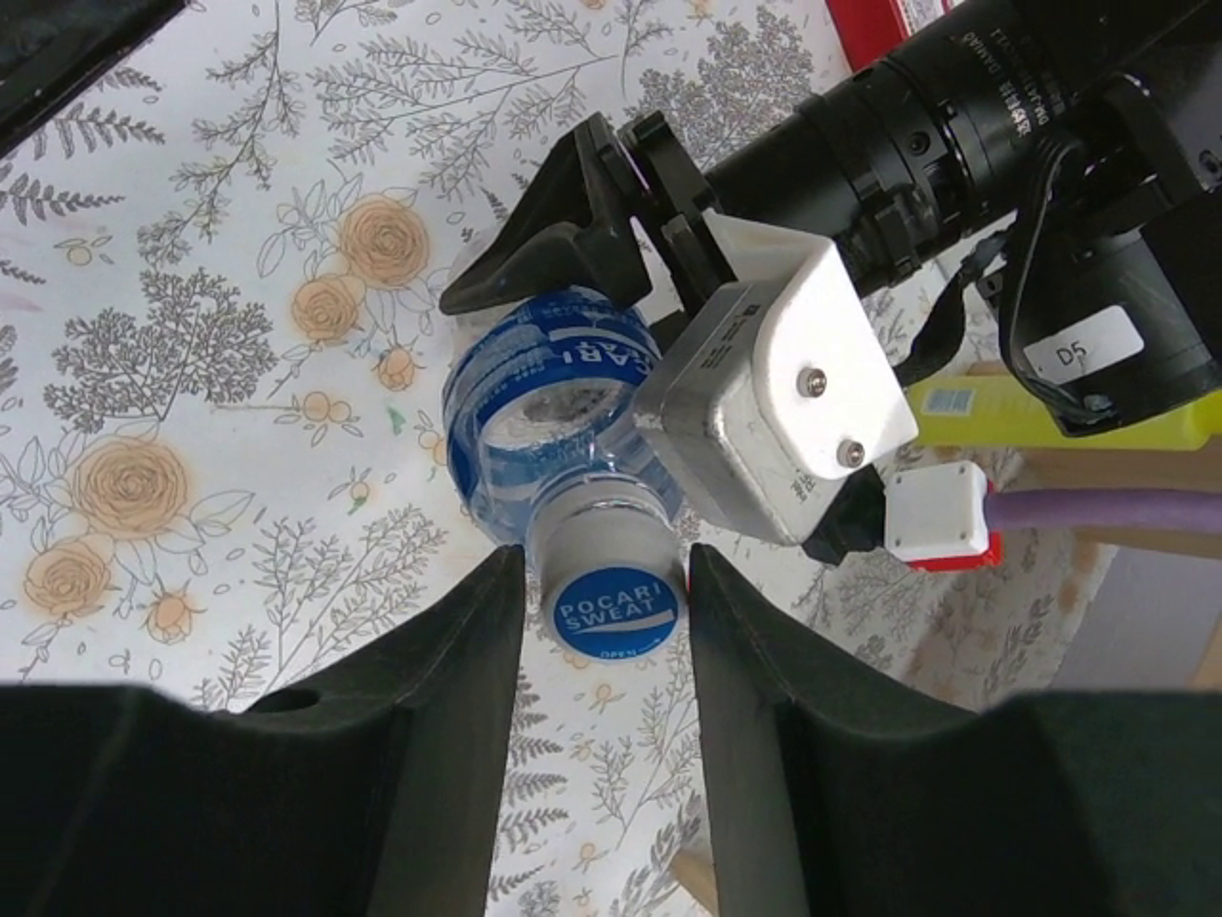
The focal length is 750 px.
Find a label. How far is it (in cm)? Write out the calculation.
Pixel: (1104, 339)
Edges: (1074, 326), (1095, 371)
Apparent size = sqrt((1095 - 1074)**2 + (371 - 326)**2) = 50 px
True size ~ 1.3 cm
Distance = focal length * true size / apparent size = 750 * 1.3 / 50 = 19.5 cm
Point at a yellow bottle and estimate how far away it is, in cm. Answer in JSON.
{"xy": [961, 409], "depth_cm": 46.1}
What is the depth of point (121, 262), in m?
0.291
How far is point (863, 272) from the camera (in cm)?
20.1
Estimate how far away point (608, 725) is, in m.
0.409
